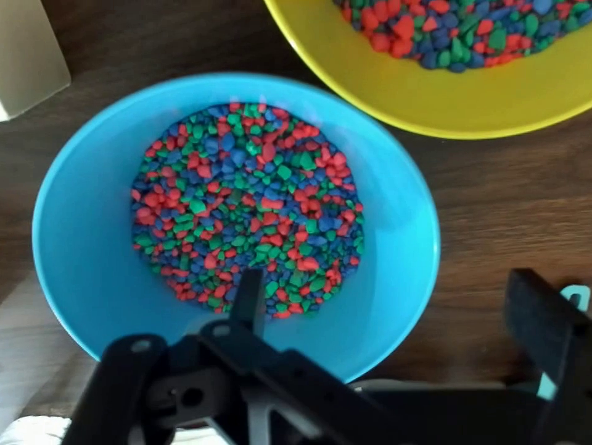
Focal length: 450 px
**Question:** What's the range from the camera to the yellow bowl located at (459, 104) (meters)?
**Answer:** 0.181 metres

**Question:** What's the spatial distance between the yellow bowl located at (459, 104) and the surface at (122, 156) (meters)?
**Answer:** 0.145 metres

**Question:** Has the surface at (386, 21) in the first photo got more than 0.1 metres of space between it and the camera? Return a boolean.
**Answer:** True

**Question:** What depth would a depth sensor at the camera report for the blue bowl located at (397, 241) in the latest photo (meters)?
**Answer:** 0.218 metres

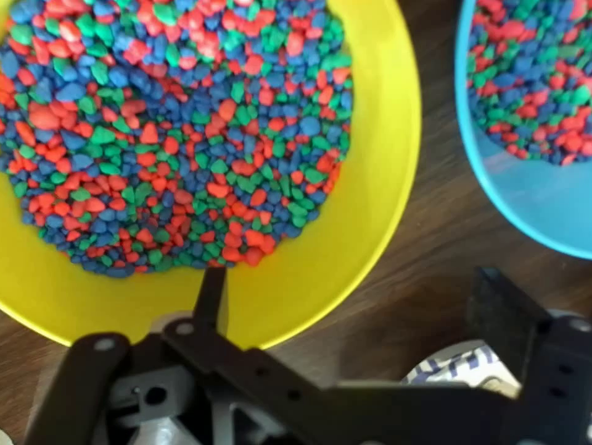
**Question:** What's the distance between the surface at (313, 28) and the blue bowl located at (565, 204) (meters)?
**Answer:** 0.136 metres

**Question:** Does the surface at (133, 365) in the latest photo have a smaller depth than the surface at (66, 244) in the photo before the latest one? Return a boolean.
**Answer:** True

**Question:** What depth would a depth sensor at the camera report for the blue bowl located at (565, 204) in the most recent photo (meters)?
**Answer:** 0.211 metres

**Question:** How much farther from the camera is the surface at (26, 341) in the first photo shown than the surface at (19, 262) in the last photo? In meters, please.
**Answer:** 0.129 metres

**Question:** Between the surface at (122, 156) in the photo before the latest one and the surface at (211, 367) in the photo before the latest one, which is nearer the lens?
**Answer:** The surface at (211, 367) in the photo before the latest one

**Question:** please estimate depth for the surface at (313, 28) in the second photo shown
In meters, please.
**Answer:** 0.184 metres

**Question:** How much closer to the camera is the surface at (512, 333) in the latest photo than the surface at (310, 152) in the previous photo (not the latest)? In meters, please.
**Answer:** 0.087 metres

